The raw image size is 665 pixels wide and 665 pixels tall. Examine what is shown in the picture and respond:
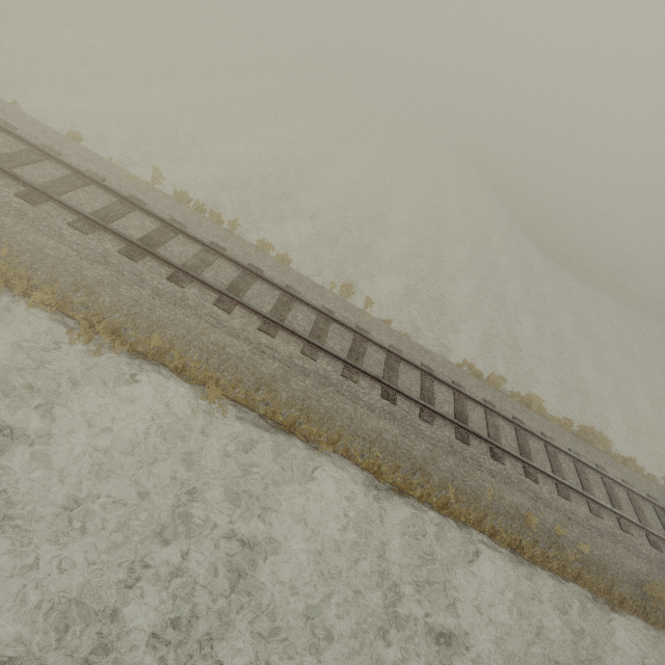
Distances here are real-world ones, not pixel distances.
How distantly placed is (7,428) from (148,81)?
21410 millimetres

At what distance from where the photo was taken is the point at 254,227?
14.5 meters

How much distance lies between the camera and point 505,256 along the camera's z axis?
29.5 metres

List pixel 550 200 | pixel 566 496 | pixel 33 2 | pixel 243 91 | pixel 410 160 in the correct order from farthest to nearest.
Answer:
1. pixel 550 200
2. pixel 410 160
3. pixel 243 91
4. pixel 33 2
5. pixel 566 496

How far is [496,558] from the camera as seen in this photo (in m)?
9.56

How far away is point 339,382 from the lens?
387 inches

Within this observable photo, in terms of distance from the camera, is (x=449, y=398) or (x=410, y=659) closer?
(x=410, y=659)

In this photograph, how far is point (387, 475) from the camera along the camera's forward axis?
9281 millimetres

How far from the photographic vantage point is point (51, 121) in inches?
514

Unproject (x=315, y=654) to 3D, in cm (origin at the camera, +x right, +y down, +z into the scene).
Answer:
(-33, 621, 643)

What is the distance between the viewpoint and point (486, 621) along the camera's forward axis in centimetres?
830

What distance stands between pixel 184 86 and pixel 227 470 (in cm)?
2423

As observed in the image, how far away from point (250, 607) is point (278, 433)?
3552 mm

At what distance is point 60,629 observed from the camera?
5.21 metres

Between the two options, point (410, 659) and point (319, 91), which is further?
point (319, 91)

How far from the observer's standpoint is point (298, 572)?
716 centimetres

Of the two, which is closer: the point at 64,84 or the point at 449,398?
the point at 449,398

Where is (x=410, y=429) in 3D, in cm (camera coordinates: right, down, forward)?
(238, 295, 1009)

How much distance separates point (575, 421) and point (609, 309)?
26.0m

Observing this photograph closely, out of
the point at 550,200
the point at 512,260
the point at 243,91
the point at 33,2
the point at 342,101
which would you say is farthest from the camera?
the point at 550,200
